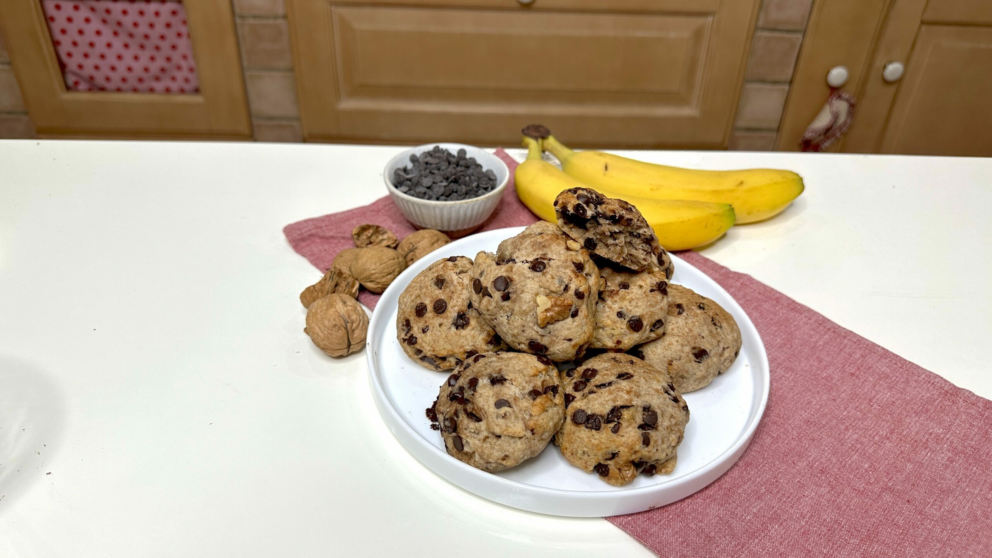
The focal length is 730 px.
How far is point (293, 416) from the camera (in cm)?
42.1
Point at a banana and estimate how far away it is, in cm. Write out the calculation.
Pixel: (682, 182)
Edge pixels: (543, 148), (794, 198)
Apparent size = √((794 − 543)² + (198 − 148)²) = 256 px
Real size ≈ 20.4 cm
Distance from the camera = focal length × real size / apparent size = 730 × 20.4 / 256 = 58.2 cm
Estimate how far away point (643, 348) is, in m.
0.421
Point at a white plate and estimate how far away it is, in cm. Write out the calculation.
Pixel: (548, 469)
Edge pixels: (373, 391), (751, 433)
Apparent size = √((751 − 373)² + (433 − 391)²) = 380 px
Real size ≈ 20.7 cm
Distance from the camera = focal length × real size / apparent size = 730 × 20.7 / 380 = 39.8 cm
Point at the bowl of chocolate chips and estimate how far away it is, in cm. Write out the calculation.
Pixel: (446, 185)
Edge pixels: (386, 183), (505, 188)
Apparent size = √((505 − 386)² + (188 − 183)²) = 119 px
Real size ≈ 9.0 cm
Distance from the camera = focal length × real size / apparent size = 730 × 9.0 / 119 = 55.2 cm
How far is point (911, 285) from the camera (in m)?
0.533
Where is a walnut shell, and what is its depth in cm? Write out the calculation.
Pixel: (337, 325)
Edge pixels: (310, 304), (364, 345)
Apparent size = √((364 − 310)² + (345 − 304)²) = 68 px
Real size ≈ 4.2 cm
Distance from the camera = focal length × real size / apparent size = 730 × 4.2 / 68 = 45.1 cm
